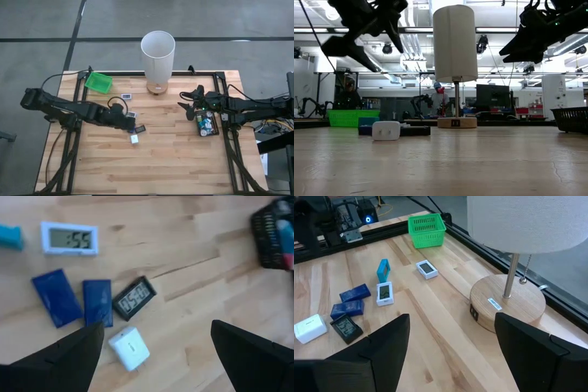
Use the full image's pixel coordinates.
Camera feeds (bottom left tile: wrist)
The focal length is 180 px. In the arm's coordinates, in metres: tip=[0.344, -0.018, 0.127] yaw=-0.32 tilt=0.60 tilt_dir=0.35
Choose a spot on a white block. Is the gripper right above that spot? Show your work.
White block: at (129, 349)
Going straight down, the gripper lands at: (104, 312)
Offset right in the image: about 0.029 m
Offset up in the image: about -0.046 m
Image right, in the arm's axes = (cos(yaw), sin(yaw)) = (cos(-0.32), sin(-0.32)) = (0.949, -0.315)
Image up, in the arm's axes = (-sin(yaw), cos(yaw)) = (0.315, 0.949)
Move = offset right * image right + offset up * image up = 0.029 * (0.949, -0.315) + (-0.046) * (0.315, 0.949) = (0.013, -0.053) m
New position = tip + move = (0.344, -0.018) + (0.013, -0.053) = (0.357, -0.071) m
Length of the move = sqrt(0.013^2 + (-0.053)^2) = 0.055 m
Lined up (within 0.02 m)? 0.055 >= 0.02, so no
